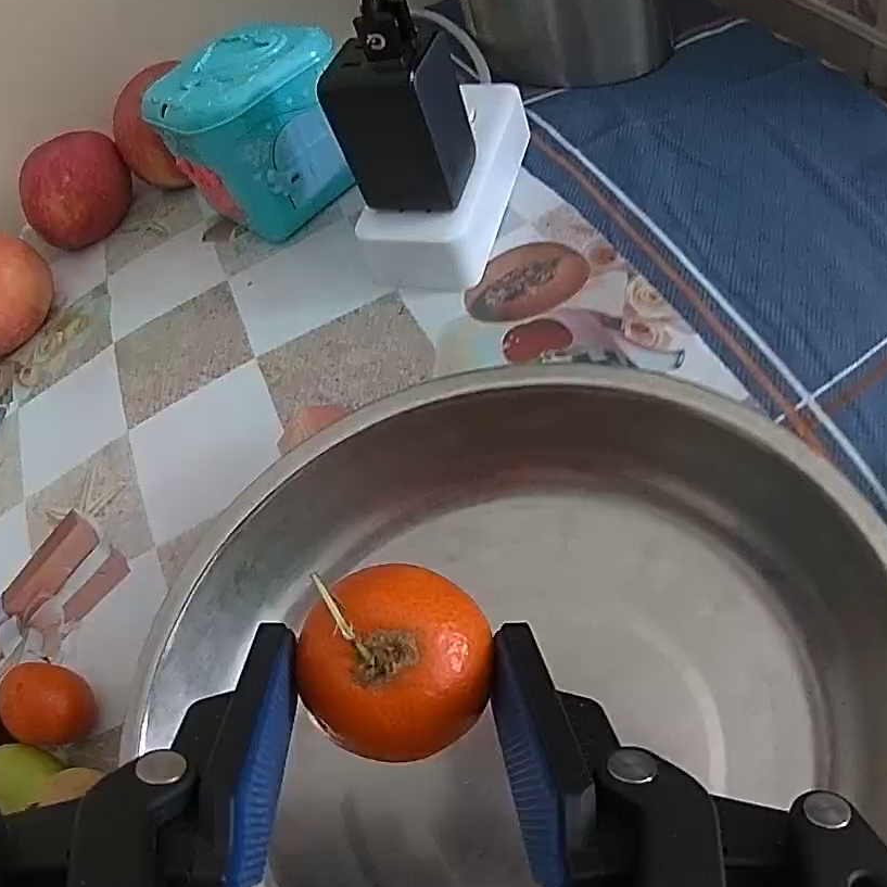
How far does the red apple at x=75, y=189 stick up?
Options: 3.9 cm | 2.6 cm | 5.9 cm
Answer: 5.9 cm
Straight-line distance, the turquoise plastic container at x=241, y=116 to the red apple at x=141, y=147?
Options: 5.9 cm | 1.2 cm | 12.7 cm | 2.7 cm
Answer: 12.7 cm
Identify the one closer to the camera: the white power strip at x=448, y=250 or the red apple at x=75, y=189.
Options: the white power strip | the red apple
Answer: the white power strip
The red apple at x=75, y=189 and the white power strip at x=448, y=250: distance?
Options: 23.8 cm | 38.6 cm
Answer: 23.8 cm
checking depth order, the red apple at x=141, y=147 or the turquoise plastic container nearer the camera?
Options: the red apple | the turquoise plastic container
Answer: the turquoise plastic container
